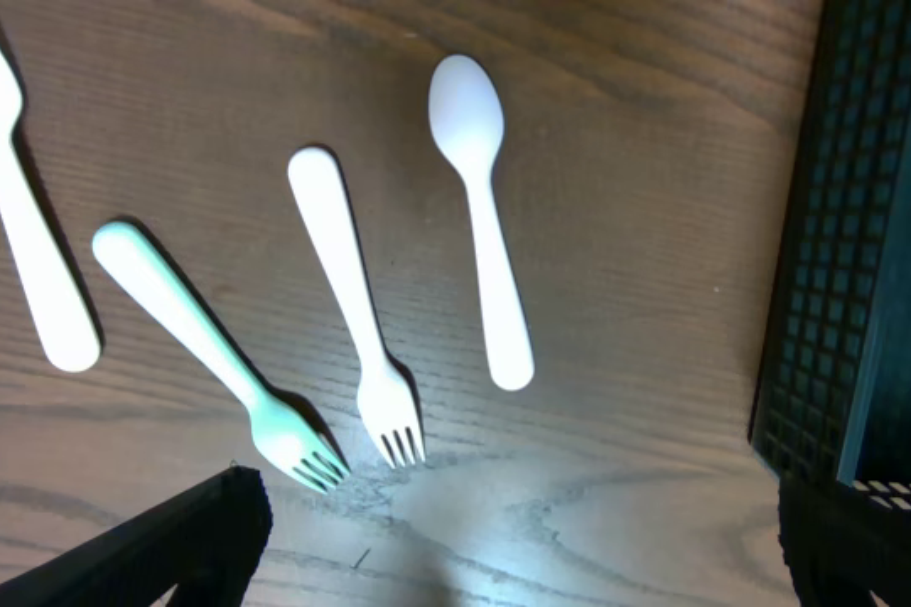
Measured against the claw, the white fork at [385, 397] lies left.
Measured against the claw, the white spoon at [464, 102] lies left.
To bring the jaws onto the white spoon at [464, 102] vertically in the wrist view, the gripper should travel 45 millimeters up.
Counting only the direction the gripper points, the white fork at [385, 397] is ahead of the jaw tips by 151 millimeters.
To be level with the white spoon at [464, 102], the gripper must still advance 197 millimeters.
